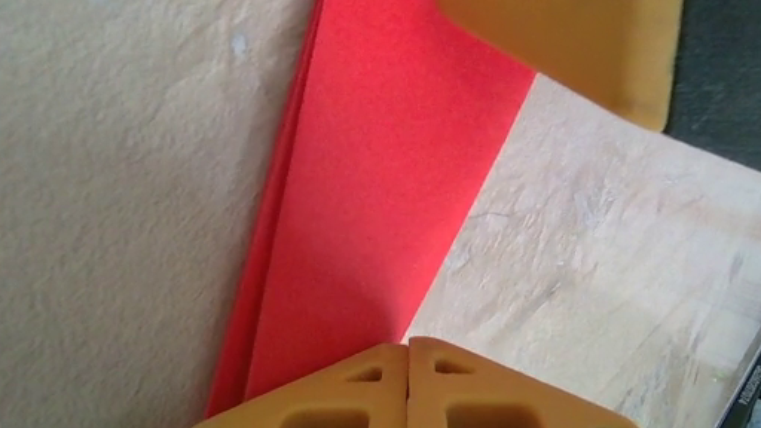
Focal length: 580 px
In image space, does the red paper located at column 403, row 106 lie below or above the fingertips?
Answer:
Above.
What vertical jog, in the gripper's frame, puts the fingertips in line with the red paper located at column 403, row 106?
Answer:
Up: 0.038 metres.
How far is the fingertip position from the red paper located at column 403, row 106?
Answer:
Approximately 0.042 metres.
